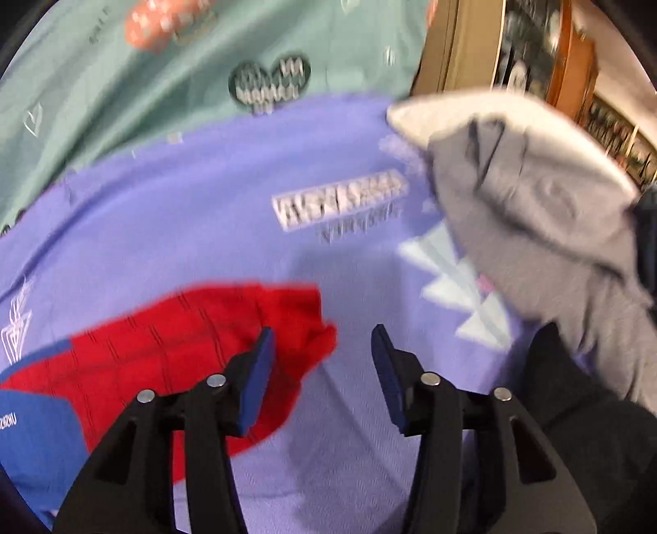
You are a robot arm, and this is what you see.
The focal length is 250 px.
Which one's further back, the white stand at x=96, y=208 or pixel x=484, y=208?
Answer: I can't answer that: there isn't a white stand in the photo.
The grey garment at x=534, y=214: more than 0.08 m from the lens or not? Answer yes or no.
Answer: yes
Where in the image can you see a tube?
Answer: I can't find the tube in this picture.
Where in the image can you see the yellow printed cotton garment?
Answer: I can't find the yellow printed cotton garment in this picture.
